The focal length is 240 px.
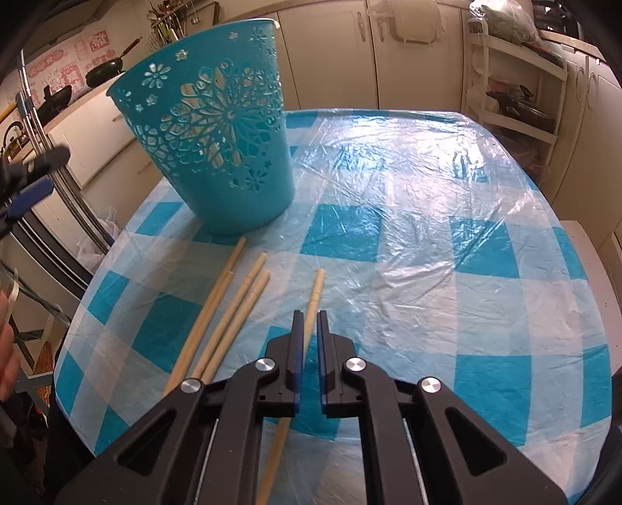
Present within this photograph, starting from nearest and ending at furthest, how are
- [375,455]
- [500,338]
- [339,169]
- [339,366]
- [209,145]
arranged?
1. [375,455]
2. [339,366]
3. [500,338]
4. [209,145]
5. [339,169]

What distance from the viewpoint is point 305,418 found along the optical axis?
0.340 ft

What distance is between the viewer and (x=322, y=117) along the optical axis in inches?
12.71

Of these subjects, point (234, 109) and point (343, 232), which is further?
point (343, 232)

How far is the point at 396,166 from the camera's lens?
8.60 inches

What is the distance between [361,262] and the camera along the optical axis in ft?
0.521

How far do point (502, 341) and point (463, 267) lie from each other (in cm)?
5.8

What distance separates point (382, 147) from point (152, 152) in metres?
0.232

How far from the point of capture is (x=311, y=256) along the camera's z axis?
17.0 centimetres

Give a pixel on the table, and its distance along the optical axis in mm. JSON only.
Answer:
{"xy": [408, 202], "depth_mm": 185}

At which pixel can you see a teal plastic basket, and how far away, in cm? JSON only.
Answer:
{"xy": [218, 143], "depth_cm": 12.9}

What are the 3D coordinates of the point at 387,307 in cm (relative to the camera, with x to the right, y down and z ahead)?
(4.5, 2.8, 13.5)

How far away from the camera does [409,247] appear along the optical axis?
158 mm

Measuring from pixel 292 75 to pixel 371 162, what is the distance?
3.145 ft

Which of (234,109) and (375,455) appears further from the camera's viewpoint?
(234,109)

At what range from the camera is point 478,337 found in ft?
0.355

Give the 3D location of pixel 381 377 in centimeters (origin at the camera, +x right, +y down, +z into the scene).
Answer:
(2.4, 4.0, 7.1)

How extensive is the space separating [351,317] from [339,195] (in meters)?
0.114

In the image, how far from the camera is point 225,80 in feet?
0.330
